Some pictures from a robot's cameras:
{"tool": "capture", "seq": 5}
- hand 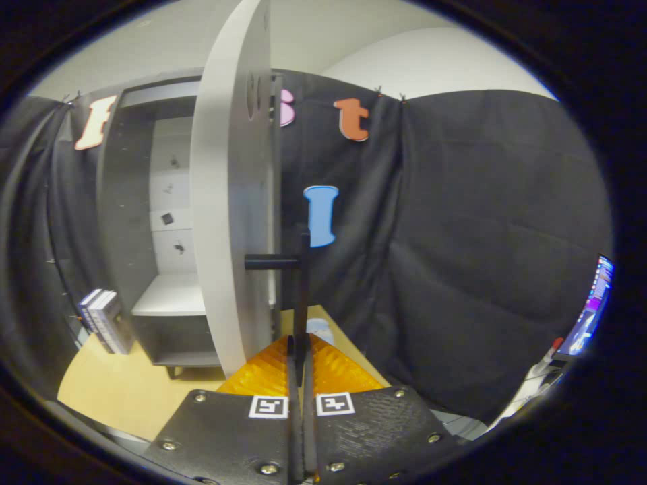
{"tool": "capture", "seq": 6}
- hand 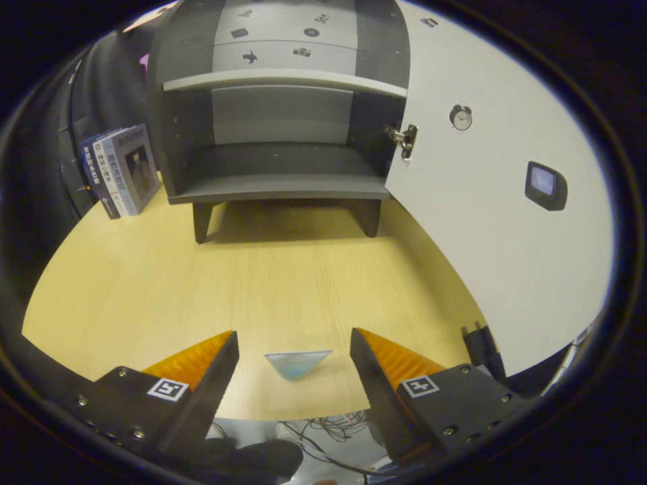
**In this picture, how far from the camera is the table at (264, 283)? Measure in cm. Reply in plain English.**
Somewhere near 32.2 cm.

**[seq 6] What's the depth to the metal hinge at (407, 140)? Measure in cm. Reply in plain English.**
I'd estimate 28.6 cm.

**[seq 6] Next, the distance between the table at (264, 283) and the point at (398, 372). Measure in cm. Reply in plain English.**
approx 26.7 cm

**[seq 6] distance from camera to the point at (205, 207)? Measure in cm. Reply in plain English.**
Estimated at 34.8 cm.

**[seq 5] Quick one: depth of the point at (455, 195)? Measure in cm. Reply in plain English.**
The camera is 77.6 cm from the point at (455, 195).

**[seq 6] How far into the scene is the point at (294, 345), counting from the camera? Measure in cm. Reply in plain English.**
Its depth is about 25.3 cm.

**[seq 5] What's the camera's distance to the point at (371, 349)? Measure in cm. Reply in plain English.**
Approximately 131.6 cm.

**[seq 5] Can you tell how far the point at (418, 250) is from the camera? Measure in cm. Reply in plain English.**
That's 99.0 cm.

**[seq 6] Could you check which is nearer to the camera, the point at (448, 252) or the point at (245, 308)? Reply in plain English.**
That would be the point at (448, 252).

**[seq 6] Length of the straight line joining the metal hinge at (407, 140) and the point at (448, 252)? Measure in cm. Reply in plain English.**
I'd say 19.5 cm.

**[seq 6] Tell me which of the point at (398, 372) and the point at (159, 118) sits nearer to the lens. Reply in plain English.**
It looks like the point at (398, 372) is nearer.

